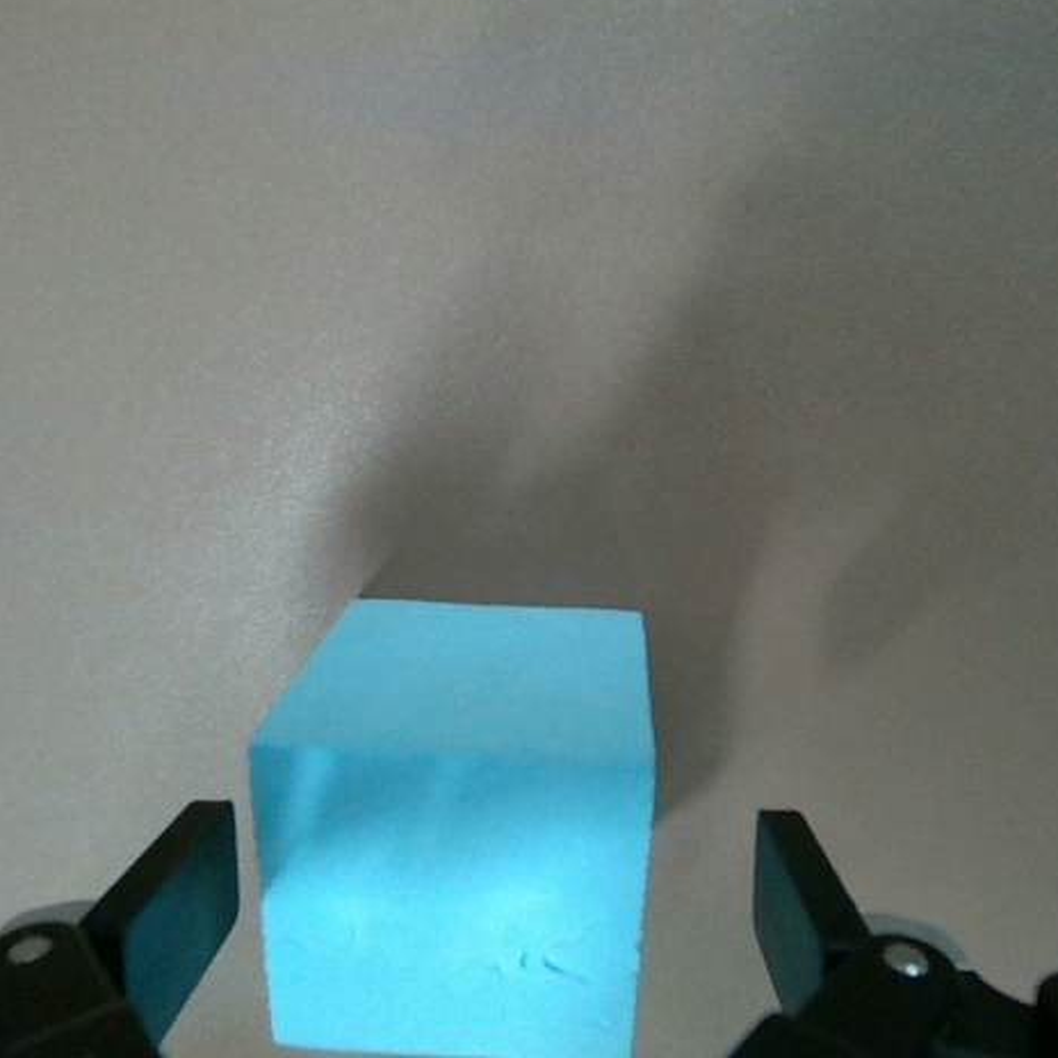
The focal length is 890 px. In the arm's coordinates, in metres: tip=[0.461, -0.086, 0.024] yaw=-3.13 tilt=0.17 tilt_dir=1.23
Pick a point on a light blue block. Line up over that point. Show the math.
Light blue block: pixel (454, 842)
Spot straight below the gripper: (496, 854)
Error right in the image: about -0.003 m
Error up in the image: about 0.021 m
Image right, in the arm's axes = (cos(yaw), sin(yaw)) = (cos(-3.13), sin(-3.13)) = (-1.000, -0.012)
Image up, in the arm's axes = (-sin(yaw), cos(yaw)) = (0.012, -1.000)
Move = error right * image right + error up * image up = -0.003 * (-1.000, -0.012) + 0.021 * (0.012, -1.000) = (0.003, -0.021) m
Goal = tip + move = (0.461, -0.086) + (0.003, -0.021) = (0.464, -0.107) m
Length of the move = sqrt(0.003^2 + (-0.021)^2) = 0.021 m
Lined up before the move (within 0.02 m)? 0.021 >= 0.02, so no
